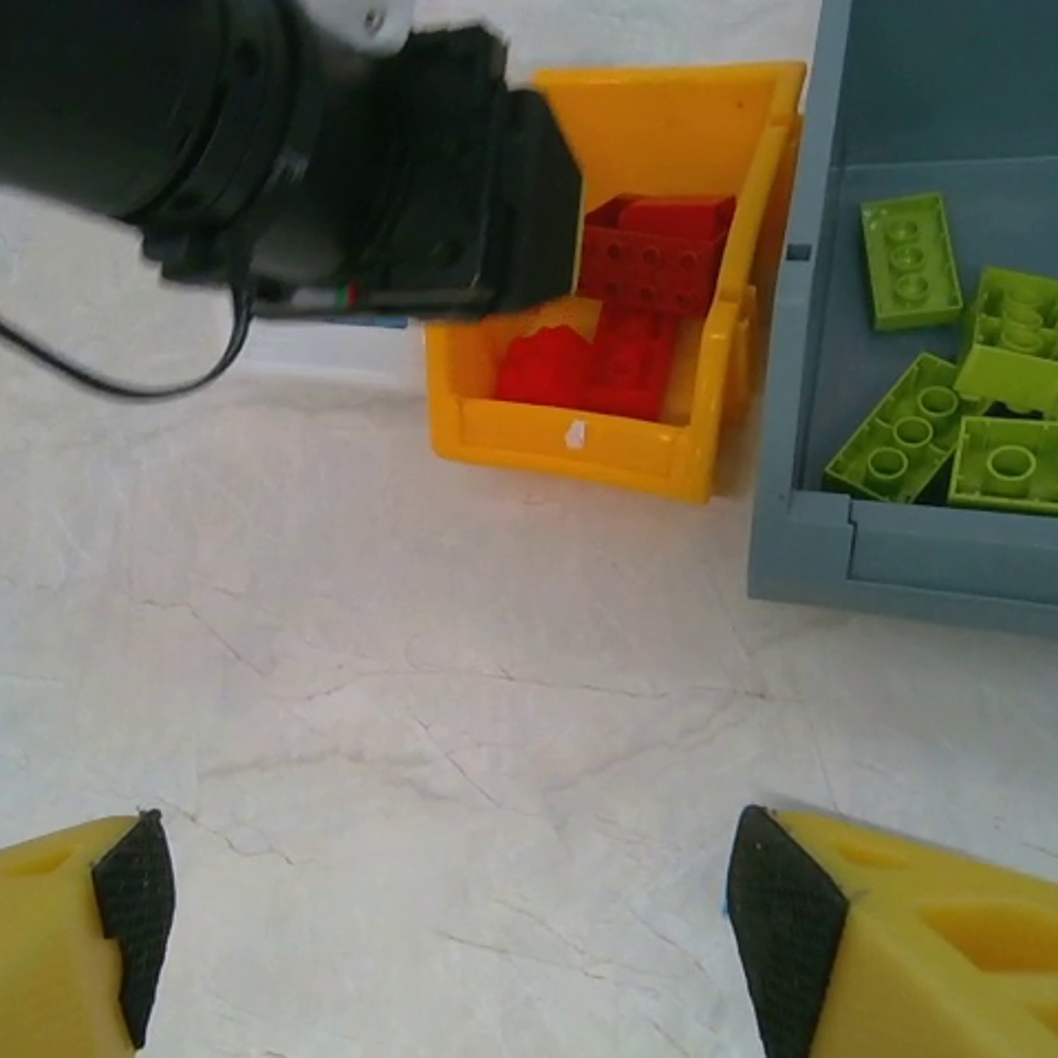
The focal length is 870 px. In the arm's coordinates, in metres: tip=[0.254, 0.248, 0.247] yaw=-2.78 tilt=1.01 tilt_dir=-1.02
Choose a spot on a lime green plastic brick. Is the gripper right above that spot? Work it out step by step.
Lime green plastic brick: pixel (909, 232)
Spot straight below the gripper: (656, 975)
Error right in the picture: about 0.148 m
Error up in the picture: about 0.281 m
Picture right, in the arm's axes = (cos(yaw), sin(yaw)) = (cos(-2.78), sin(-2.78)) = (-0.935, -0.354)
Picture up, in the arm's axes = (-sin(yaw), cos(yaw)) = (0.354, -0.935)
Move = error right * picture right + error up * picture up = 0.148 * (-0.935, -0.354) + 0.281 * (0.354, -0.935) = (-0.039, -0.315) m
Target = tip + move = (0.254, 0.248) + (-0.039, -0.315) = (0.215, -0.067) m
Length of the move = sqrt((-0.039)^2 + (-0.315)^2) = 0.317 m
Lined up (within 0.02 m)? 0.317 >= 0.02, so no
